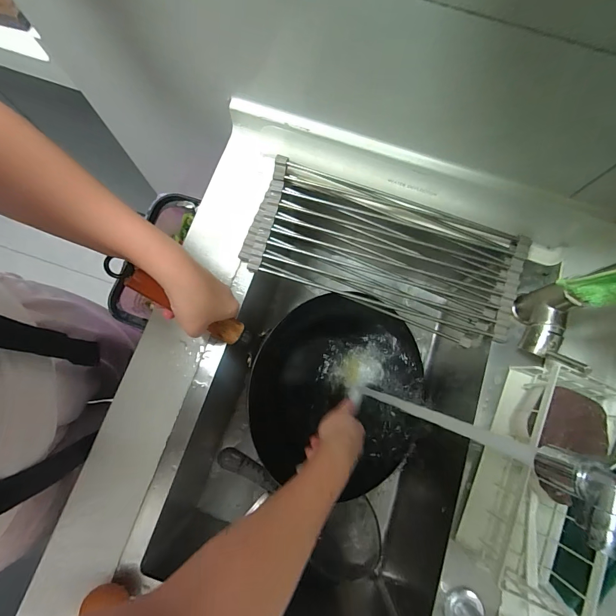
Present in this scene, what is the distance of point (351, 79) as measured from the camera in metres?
0.43

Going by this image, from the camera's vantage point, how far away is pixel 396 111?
1.469 ft

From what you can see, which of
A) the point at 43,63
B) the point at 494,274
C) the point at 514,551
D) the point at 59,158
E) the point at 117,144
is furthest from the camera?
the point at 117,144

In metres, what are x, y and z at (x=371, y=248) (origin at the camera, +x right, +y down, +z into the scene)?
(0.092, -0.086, 0.498)

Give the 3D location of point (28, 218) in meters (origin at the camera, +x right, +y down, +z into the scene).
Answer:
(-0.249, -0.080, 0.306)

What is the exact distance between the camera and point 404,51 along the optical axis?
370mm

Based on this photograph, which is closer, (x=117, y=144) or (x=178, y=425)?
(x=178, y=425)

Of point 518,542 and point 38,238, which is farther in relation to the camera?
point 38,238

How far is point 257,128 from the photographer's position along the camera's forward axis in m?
0.51

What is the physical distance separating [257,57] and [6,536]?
657mm

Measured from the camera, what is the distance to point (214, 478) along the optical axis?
61.6cm

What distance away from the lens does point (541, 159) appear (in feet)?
1.40

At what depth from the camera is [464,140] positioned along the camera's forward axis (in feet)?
1.45

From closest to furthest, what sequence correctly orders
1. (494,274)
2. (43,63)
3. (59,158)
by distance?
(59,158) → (494,274) → (43,63)

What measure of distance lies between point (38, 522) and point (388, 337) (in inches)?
21.75

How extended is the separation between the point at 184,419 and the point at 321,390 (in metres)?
0.31

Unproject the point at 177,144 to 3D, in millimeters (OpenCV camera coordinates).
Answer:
(-258, -323, 682)

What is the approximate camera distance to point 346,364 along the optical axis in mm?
615

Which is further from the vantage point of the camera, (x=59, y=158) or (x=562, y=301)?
(x=562, y=301)

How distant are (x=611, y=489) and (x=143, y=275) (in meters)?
0.41

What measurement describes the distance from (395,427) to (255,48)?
2.006 feet

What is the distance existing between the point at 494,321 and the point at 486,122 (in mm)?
254

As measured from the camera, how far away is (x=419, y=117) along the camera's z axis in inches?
17.32
